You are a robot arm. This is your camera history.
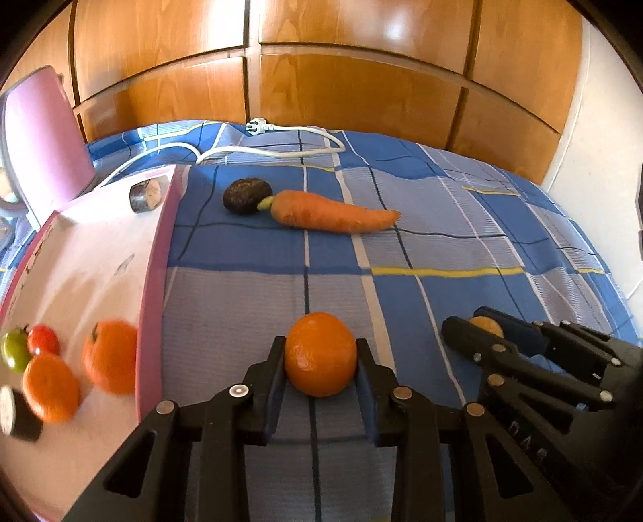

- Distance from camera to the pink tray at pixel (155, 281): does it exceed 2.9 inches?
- Yes
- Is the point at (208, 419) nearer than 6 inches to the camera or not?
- Yes
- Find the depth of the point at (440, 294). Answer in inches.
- Approximately 6.3 inches
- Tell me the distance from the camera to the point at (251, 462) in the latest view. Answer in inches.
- Approximately 3.3 inches
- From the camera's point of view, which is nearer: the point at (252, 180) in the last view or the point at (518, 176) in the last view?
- The point at (252, 180) in the last view
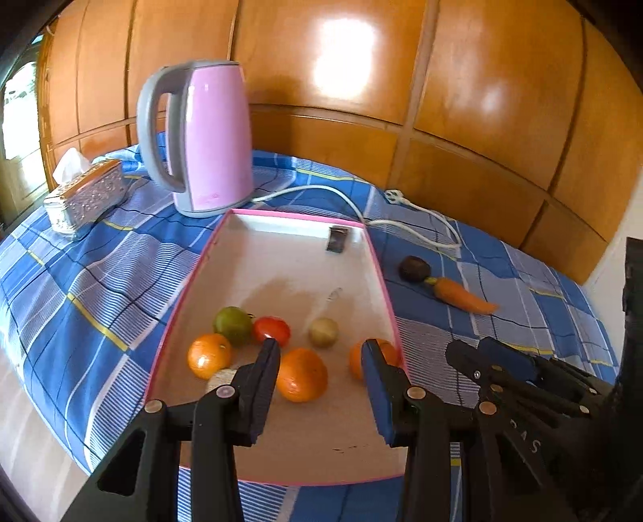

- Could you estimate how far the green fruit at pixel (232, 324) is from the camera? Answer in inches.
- Approximately 7.3 inches
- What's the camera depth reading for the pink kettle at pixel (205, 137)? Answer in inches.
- Approximately 10.5 inches
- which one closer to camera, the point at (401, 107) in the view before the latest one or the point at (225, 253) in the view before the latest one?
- The point at (225, 253) in the view before the latest one
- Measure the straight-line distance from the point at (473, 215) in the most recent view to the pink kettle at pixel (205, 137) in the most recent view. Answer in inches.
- Approximately 21.6 inches
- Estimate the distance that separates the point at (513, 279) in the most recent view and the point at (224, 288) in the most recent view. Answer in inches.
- Approximately 18.3 inches
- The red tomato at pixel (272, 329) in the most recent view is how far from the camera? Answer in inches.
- Approximately 7.7 inches
